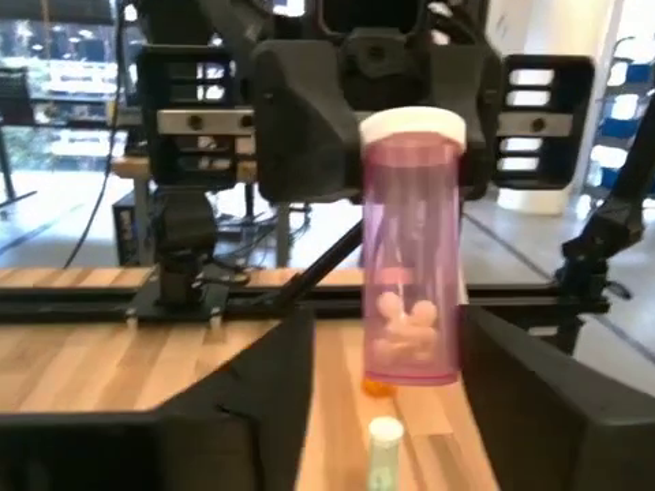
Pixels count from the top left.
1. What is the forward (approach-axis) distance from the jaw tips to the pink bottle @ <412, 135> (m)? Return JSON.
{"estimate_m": 0.008}
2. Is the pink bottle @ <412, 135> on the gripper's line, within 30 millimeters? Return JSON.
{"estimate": false}
